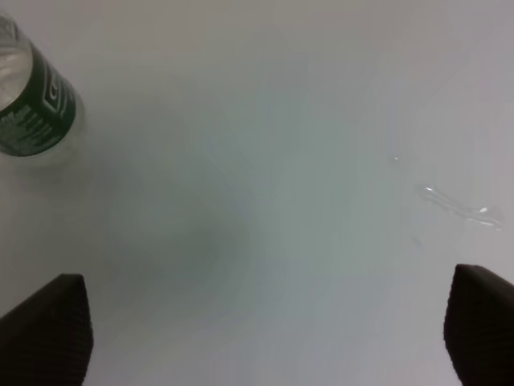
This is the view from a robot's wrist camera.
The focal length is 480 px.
Relative to the TCP, is the bottle off to the right?
(1) No
(2) Yes
(1) No
What distance along the pointing axis separates the jaws from the bottle?
(1) 15.0 cm
(2) 8.9 cm
(3) 25.3 cm
(1) 15.0 cm
